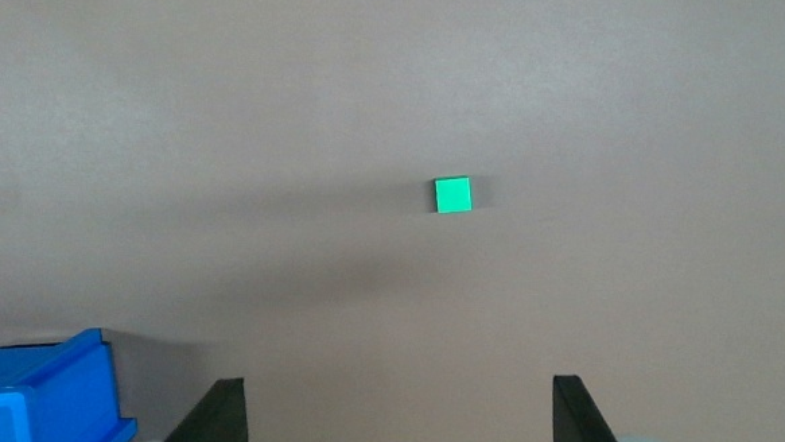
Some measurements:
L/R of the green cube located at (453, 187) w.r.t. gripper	right
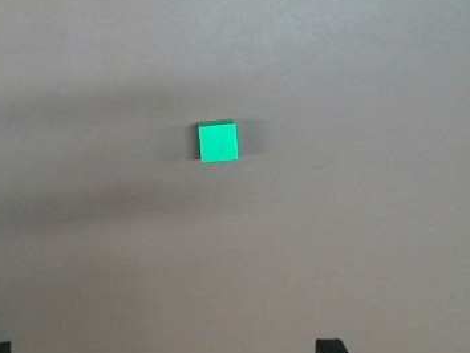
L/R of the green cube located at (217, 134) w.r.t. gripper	right
